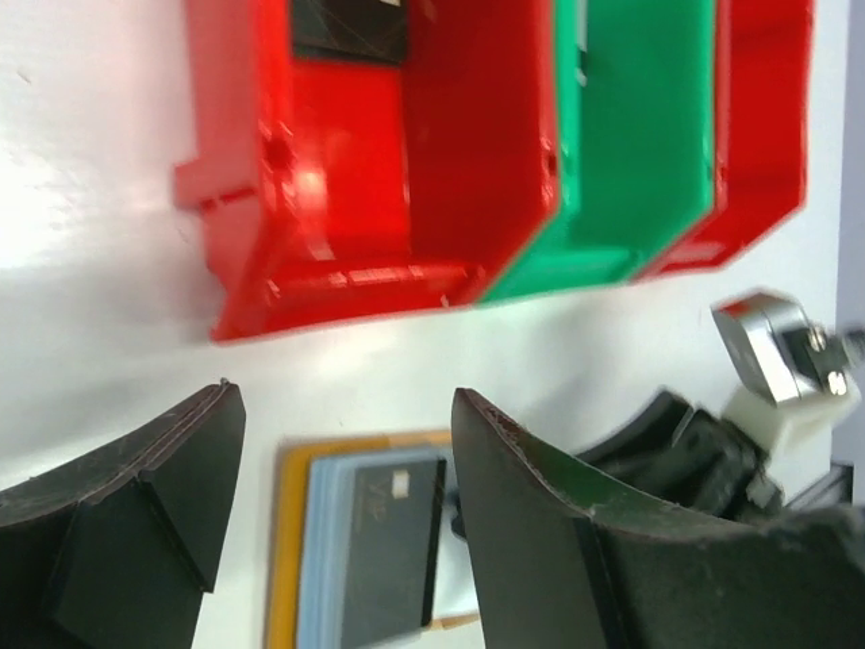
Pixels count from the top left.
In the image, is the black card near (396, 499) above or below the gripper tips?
In the image, the black card near (396, 499) is below the gripper tips.
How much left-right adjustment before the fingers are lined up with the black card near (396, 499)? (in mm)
It's 20mm right.
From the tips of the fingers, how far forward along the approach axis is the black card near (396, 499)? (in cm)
The black card near (396, 499): 2.9cm.
